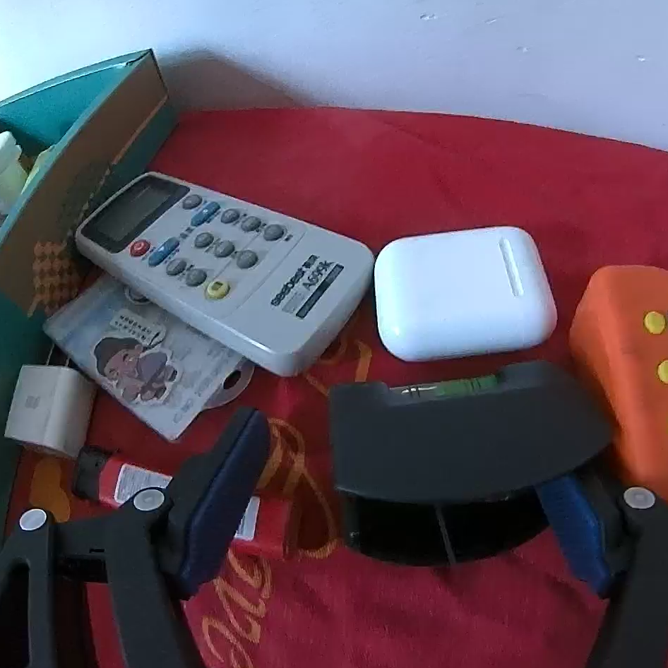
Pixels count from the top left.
Ignoring the half of the frame that the white charger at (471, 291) is missing from, which half remains to look at, right or left?
right

Which way, right or left, should you tell someone standing in front of the camera and facing it to turn so the white charger is straight ahead?
left

